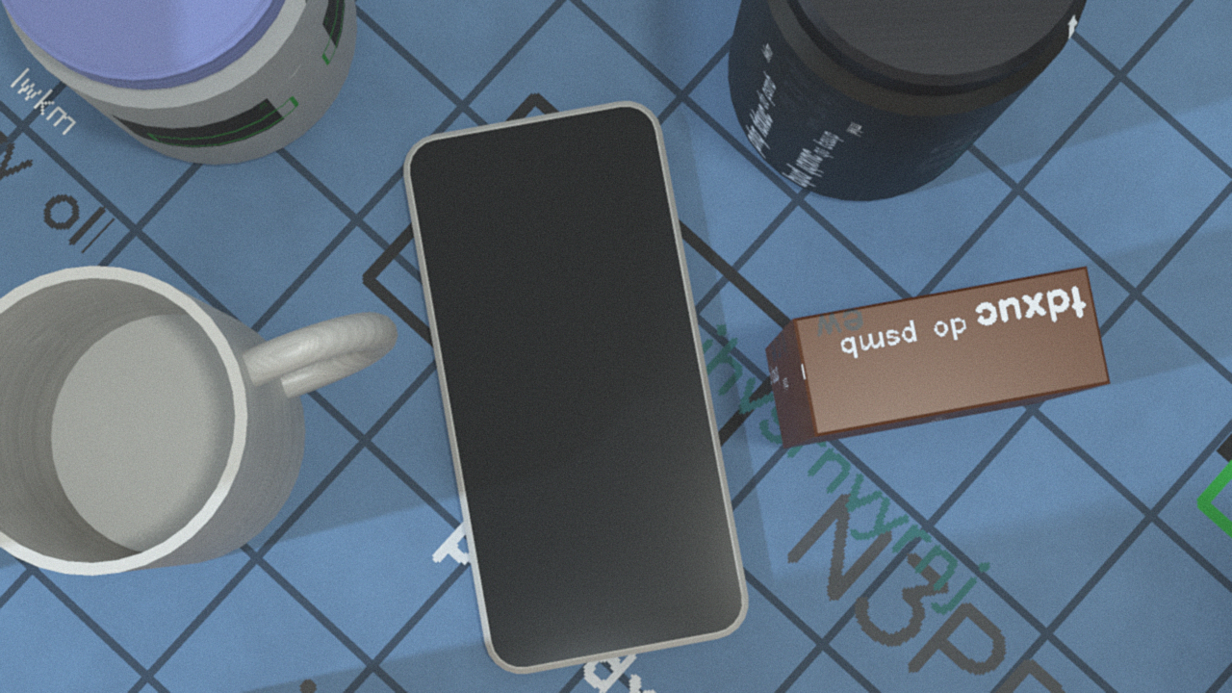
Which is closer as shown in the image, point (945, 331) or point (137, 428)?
point (945, 331)

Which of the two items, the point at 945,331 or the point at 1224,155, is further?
the point at 1224,155

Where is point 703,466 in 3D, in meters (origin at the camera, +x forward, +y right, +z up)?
(0.562, 0.025, -0.034)

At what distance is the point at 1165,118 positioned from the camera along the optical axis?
0.580m

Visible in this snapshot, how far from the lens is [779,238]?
57.6cm

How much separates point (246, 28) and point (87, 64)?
1.56 inches

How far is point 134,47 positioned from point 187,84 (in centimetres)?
1.9

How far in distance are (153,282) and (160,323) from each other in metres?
0.089

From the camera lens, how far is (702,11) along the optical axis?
0.582 metres

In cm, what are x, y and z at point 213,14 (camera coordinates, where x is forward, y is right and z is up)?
(47.5, -9.8, 8.0)

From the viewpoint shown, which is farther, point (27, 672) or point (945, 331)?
point (27, 672)

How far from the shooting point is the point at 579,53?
58.1 cm

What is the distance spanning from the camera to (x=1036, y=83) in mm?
580

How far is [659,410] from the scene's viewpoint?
1.849 feet

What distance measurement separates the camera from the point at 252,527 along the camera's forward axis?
549mm

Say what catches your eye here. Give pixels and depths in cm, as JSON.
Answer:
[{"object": "phone", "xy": [575, 388], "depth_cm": 56.4}, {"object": "mug", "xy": [152, 419], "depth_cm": 56.8}]

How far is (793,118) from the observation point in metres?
0.503

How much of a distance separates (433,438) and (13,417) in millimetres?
118
